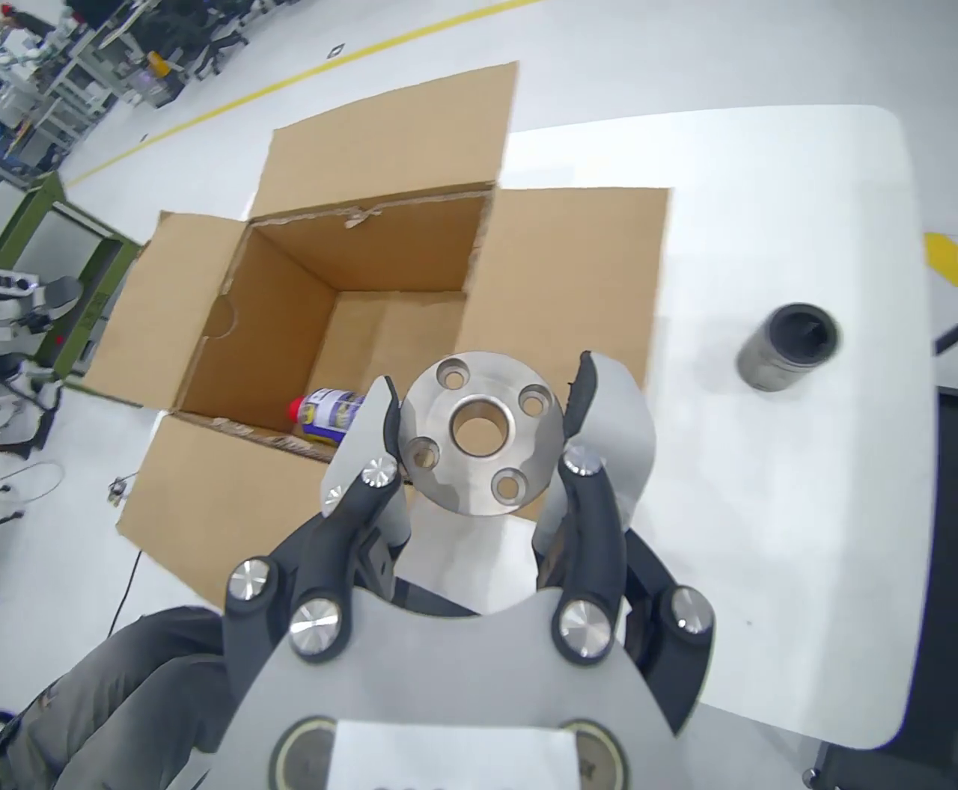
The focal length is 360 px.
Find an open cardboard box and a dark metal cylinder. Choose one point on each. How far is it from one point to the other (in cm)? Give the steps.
Open cardboard box: at (576, 247), depth ≈ 23.9 cm
Dark metal cylinder: at (786, 345), depth ≈ 25.1 cm
Difference in the image plane ≈ 17.6 cm
Depth difference = 25.1 - 23.9 = 1.2 cm
Total distance = √(difference in the image plane² + depth difference²) = √(17.6² + 1.2²) = 17.6 cm
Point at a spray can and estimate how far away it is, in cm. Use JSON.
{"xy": [329, 415], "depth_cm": 38.6}
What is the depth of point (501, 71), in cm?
29.2
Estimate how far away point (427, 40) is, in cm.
197.8
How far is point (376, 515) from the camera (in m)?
0.084
